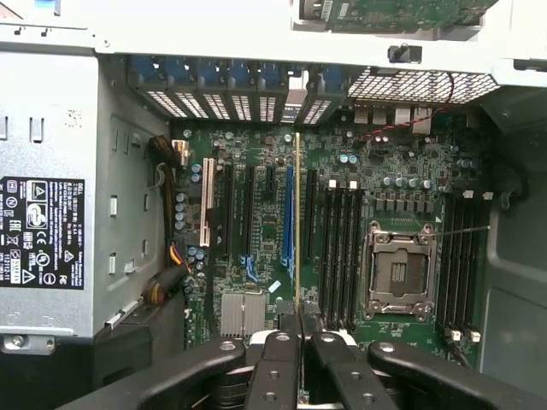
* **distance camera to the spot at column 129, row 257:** 250 millimeters.
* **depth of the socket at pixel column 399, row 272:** 344 millimeters.
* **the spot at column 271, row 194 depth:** 341 millimeters.
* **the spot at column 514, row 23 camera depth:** 355 millimeters.
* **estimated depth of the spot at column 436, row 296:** 349 millimeters.
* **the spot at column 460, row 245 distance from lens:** 346 millimeters.
